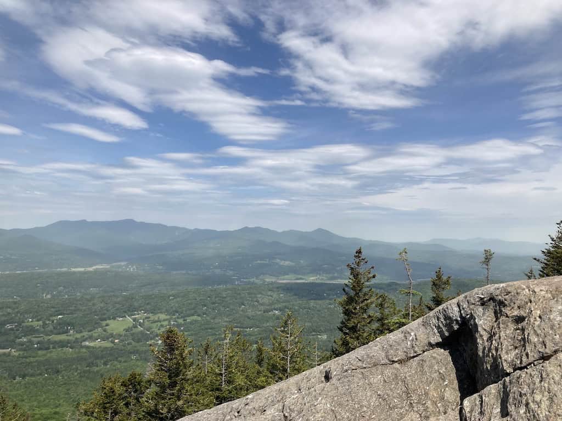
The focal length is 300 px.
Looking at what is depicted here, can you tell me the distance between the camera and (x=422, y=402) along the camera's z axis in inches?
619

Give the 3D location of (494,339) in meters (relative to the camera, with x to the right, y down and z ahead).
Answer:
(9.78, 5.90, 13.95)

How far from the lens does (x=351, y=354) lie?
19.2 metres

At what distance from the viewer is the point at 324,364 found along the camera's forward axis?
794 inches

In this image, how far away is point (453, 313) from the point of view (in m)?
16.2

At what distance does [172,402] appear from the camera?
35.5 meters

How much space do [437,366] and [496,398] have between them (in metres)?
4.05

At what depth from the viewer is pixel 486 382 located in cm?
1388

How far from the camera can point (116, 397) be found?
151 ft

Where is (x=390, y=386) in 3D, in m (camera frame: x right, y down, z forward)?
(5.96, 9.60, 16.55)

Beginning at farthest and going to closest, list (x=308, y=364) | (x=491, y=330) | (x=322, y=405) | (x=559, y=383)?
(x=308, y=364)
(x=322, y=405)
(x=491, y=330)
(x=559, y=383)

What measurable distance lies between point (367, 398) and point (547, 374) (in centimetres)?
828

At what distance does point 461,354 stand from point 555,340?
503 cm

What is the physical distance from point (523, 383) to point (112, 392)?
174ft

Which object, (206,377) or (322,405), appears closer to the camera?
(322,405)

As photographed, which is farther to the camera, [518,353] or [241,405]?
[241,405]

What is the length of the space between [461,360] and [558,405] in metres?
5.62

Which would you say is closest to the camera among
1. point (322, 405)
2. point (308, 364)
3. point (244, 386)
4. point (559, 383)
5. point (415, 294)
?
point (559, 383)

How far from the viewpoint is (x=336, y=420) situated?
15.9 metres

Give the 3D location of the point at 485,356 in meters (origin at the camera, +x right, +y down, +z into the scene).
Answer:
(9.46, 6.73, 14.04)

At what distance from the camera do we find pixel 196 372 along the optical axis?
128 ft

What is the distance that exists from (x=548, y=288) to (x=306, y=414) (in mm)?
13543

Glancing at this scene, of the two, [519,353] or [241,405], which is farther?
[241,405]
